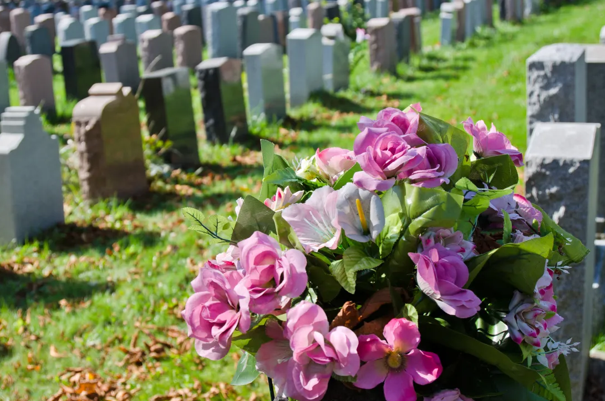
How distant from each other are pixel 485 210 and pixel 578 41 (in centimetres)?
1369

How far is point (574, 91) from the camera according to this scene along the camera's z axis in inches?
195

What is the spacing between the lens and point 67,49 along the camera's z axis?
11788 mm

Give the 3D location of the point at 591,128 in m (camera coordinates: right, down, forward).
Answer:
(1.35, -0.33, 3.98)

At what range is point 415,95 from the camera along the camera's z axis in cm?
1126

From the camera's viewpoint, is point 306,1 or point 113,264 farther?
point 306,1

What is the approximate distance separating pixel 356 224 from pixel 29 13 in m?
19.0

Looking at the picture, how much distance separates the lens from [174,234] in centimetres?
661

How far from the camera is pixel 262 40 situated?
1526 centimetres

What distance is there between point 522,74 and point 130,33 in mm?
7678

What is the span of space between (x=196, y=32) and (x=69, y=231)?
7.58 meters

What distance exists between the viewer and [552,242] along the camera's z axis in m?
1.79

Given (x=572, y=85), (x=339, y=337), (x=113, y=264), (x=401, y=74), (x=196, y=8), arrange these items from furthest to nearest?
1. (x=196, y=8)
2. (x=401, y=74)
3. (x=113, y=264)
4. (x=572, y=85)
5. (x=339, y=337)

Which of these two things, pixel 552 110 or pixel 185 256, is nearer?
pixel 552 110

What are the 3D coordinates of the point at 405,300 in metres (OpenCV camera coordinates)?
(0.22, 0.22, 1.84)

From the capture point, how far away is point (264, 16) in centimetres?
1522

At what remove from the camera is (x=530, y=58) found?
16.7ft

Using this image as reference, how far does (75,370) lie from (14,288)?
135cm

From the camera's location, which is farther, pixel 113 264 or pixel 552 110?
pixel 113 264

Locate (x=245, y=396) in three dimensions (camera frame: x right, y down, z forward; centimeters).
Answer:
(-30, 102, 434)

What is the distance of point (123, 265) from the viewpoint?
601 cm

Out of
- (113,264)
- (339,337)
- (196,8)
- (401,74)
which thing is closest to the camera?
(339,337)

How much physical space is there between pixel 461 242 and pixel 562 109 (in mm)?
3454
